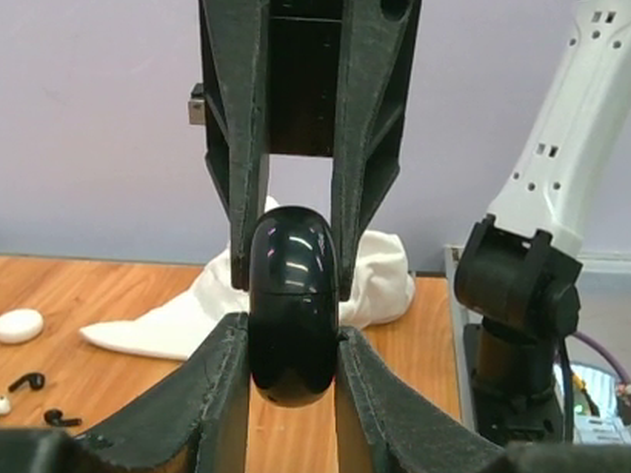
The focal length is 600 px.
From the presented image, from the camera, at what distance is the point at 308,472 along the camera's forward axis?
44.2 cm

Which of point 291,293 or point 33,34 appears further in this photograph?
point 33,34

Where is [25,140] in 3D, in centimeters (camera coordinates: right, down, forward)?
(-41.6, -13.7, 84.9)

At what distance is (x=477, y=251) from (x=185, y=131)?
1.573ft

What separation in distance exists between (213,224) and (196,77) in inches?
8.03

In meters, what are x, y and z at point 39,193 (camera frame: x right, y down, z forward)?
(-0.410, -0.064, 0.879)

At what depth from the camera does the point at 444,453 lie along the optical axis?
7.1 cm

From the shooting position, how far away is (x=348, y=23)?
0.169m

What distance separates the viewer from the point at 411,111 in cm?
76.3

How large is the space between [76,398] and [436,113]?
0.526 meters

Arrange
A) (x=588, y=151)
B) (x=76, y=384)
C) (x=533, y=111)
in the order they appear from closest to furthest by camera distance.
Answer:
(x=588, y=151) < (x=76, y=384) < (x=533, y=111)

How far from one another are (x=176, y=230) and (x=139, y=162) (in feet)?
0.358

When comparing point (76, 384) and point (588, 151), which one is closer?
point (588, 151)

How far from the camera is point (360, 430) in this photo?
3.41 inches

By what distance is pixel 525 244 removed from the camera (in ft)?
1.497

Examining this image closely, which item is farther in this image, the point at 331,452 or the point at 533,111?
the point at 533,111

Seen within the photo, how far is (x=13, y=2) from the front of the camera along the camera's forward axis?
2.538 feet

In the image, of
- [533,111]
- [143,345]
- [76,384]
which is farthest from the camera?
[533,111]

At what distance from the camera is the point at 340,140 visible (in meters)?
0.163

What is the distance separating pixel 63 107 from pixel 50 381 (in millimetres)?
427

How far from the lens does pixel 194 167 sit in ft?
2.718

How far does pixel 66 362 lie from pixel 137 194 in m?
0.335

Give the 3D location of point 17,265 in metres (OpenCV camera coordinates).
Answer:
(-0.398, 0.039, 0.786)
